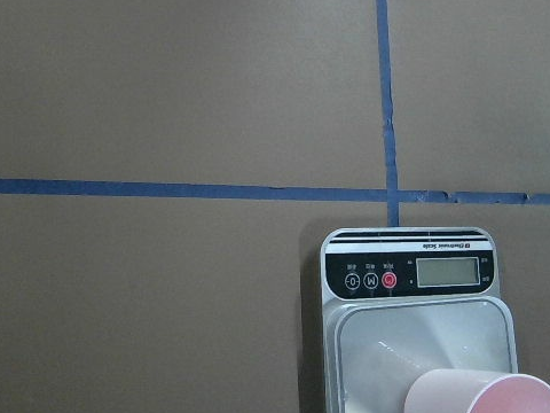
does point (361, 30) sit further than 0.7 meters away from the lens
No
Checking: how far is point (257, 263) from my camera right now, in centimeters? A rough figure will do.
39 centimeters
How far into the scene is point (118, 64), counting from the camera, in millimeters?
383 millimeters
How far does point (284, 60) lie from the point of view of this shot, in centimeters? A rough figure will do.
42 centimeters
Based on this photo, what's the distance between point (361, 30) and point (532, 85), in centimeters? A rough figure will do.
17 centimeters
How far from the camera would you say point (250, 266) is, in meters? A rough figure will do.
0.39 meters
